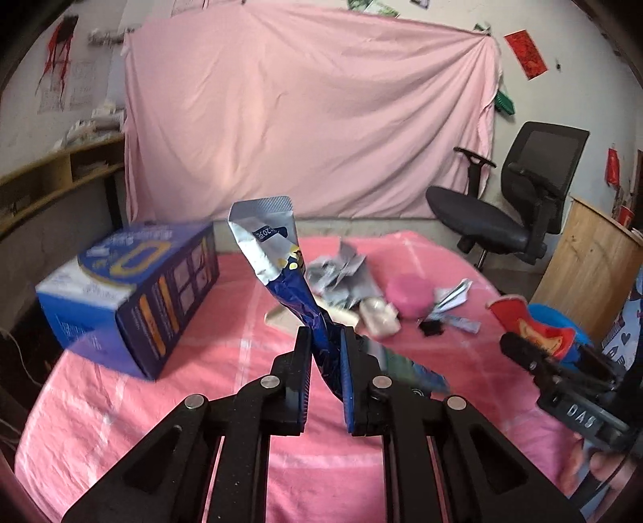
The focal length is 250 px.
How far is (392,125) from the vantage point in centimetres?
94.8

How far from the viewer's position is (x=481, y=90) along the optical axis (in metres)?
0.78

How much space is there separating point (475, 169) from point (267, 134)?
37.41 inches

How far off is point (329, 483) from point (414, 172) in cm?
120.3

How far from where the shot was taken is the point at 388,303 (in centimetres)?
25.4

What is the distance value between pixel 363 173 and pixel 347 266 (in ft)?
3.12

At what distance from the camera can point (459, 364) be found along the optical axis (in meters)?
0.19

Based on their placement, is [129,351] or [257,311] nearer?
[129,351]

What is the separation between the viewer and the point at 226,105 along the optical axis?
84.7cm

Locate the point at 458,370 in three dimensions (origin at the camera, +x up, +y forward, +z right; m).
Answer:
(-0.090, 0.186, 0.123)

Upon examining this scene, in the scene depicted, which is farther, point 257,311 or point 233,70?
point 233,70

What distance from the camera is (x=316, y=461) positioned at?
0.12 m

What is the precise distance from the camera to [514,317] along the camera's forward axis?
207 millimetres

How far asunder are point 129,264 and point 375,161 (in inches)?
42.52

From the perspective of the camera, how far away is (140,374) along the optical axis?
141mm

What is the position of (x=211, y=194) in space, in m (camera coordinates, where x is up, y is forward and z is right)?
(0.364, 1.051, -0.525)

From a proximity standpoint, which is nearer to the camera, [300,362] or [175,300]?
[300,362]

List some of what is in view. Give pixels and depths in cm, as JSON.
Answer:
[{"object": "pink checked table", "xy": [161, 402], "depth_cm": 13.6}, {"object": "pink round box", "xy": [410, 294], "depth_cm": 24.8}, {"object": "blue carton", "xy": [133, 286], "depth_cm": 13.9}]
